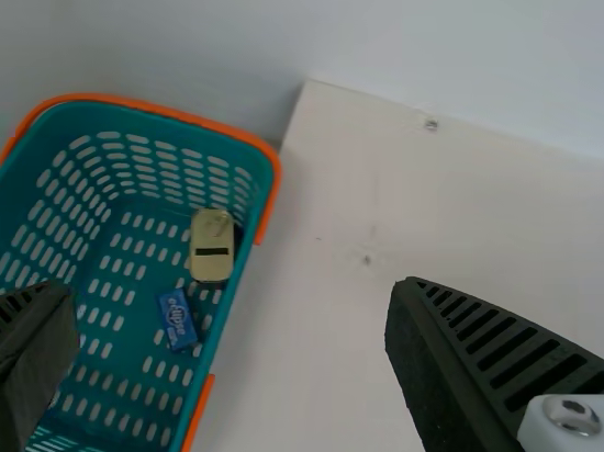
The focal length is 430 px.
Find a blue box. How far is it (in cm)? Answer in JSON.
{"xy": [177, 319], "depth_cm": 55.0}
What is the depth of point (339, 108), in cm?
54.0
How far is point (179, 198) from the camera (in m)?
0.600
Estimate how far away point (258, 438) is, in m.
0.390
